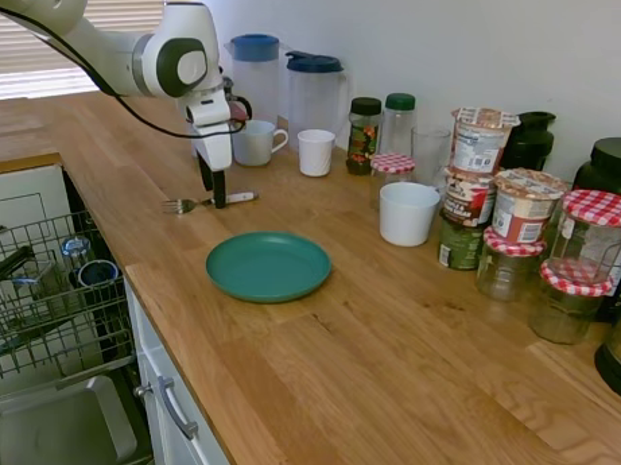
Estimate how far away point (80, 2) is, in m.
0.610
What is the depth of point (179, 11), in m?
0.804
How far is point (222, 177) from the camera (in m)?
0.951
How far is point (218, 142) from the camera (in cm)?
87.4
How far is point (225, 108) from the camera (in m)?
0.866
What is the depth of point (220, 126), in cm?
87.3
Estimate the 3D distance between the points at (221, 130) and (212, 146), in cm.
3.1
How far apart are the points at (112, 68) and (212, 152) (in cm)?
19.9
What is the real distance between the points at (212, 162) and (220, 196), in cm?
10.2
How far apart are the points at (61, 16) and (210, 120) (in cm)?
29.8
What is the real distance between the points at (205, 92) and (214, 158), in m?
0.111
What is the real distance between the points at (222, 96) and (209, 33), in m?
0.100
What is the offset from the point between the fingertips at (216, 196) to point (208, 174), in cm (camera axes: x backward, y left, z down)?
-1.4, 1.7, -4.5
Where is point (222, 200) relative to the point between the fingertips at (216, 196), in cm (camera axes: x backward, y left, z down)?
4.6, -1.7, 1.4
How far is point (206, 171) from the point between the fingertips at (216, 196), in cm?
5.4
